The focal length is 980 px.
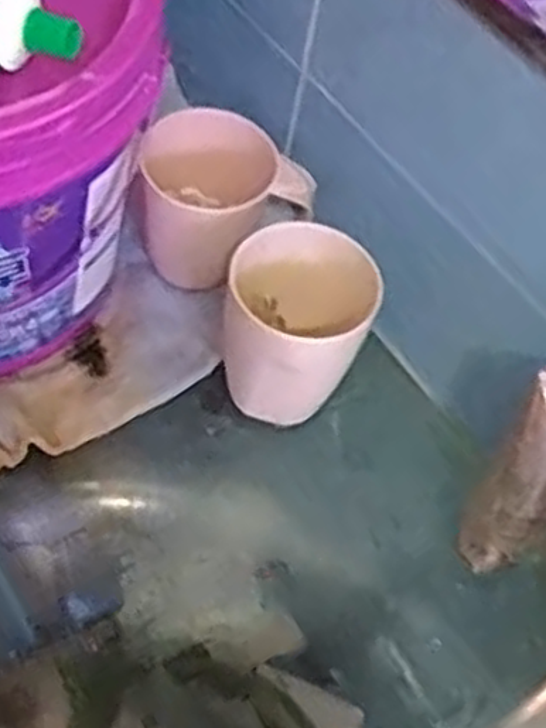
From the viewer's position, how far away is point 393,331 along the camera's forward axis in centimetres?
64.0

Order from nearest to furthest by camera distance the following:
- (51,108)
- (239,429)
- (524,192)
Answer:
1. (51,108)
2. (524,192)
3. (239,429)

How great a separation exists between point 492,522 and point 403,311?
6.13 inches

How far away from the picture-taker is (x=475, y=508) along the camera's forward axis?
1.793ft

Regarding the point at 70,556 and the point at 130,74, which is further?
the point at 70,556

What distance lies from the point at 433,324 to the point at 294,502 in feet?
0.457

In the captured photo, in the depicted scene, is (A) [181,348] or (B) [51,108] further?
(A) [181,348]

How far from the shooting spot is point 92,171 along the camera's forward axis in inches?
18.38

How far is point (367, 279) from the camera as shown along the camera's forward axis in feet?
1.812

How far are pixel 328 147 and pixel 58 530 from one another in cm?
28.3

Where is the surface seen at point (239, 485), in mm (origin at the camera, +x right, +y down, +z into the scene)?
(-20, 72, 582)

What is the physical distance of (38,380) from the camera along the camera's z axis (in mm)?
567

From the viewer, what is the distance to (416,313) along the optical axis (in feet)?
2.056

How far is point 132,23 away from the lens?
0.452 metres

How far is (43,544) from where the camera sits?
0.559m

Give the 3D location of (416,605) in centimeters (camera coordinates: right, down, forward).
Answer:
(8.1, 13.8, 57.2)

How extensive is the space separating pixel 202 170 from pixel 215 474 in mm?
184

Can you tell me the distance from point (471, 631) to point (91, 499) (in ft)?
0.747

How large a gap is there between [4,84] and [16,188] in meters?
0.045

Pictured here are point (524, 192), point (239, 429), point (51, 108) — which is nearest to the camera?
point (51, 108)

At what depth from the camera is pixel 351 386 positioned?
0.585 meters

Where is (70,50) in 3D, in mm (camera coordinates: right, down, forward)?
(-89, -137, 424)

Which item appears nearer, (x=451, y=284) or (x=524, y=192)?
(x=524, y=192)
